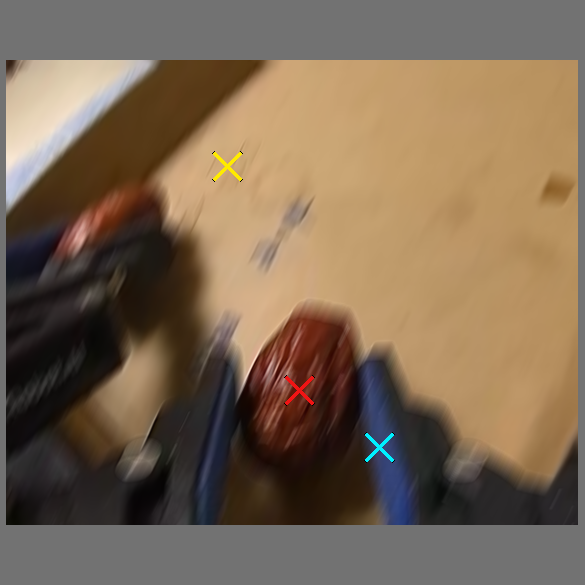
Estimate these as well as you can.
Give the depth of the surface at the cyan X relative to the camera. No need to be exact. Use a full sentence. In camera coordinates, the surface at the cyan X has a depth of 0.09 meters.
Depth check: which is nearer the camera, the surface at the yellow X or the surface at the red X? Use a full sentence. Comparing the surface at the yellow X with the surface at the red X, the nearer to the camera is the surface at the red X.
